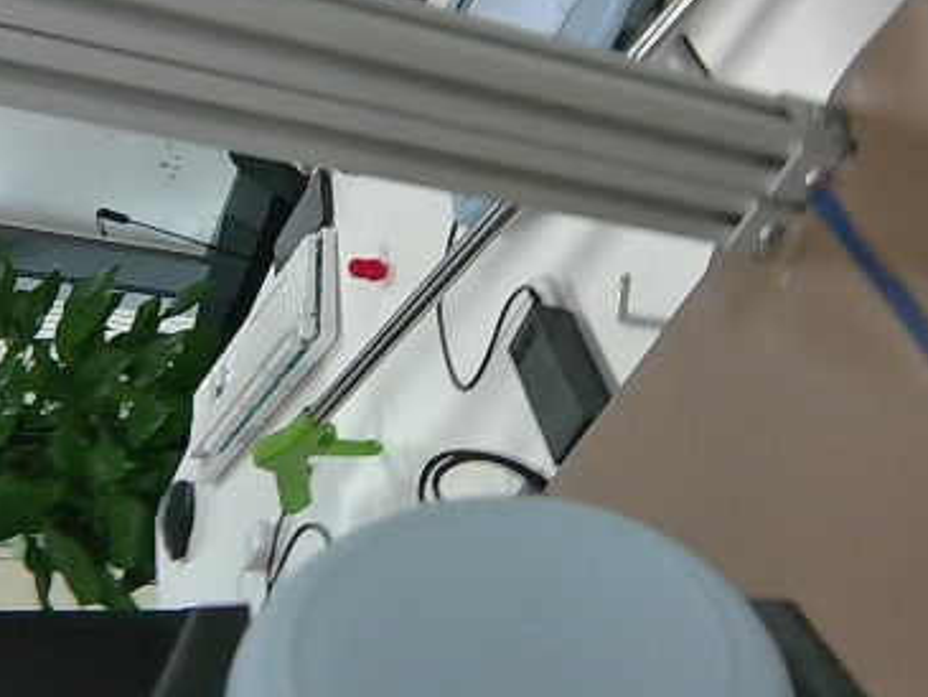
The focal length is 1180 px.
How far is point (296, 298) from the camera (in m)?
1.236
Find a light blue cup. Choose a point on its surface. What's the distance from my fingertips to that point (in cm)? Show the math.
Where the fingertips would meet: pixel (491, 657), depth: about 16.0 cm
Light blue cup: pixel (486, 670), depth: about 12.0 cm
Forward = object depth - fingertip depth = 12.0 - 16.0 = -4.0 cm
Right of the fingertips: about -0.3 cm
Down from the fingertips: about -1.3 cm
Straight-line distance = sqrt(forward^2 + right^2 + down^2) = sqrt((-4.0)^2 + (-0.3)^2 + (-1.3)^2) = 4.2 cm
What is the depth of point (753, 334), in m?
0.518
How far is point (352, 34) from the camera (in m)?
0.395
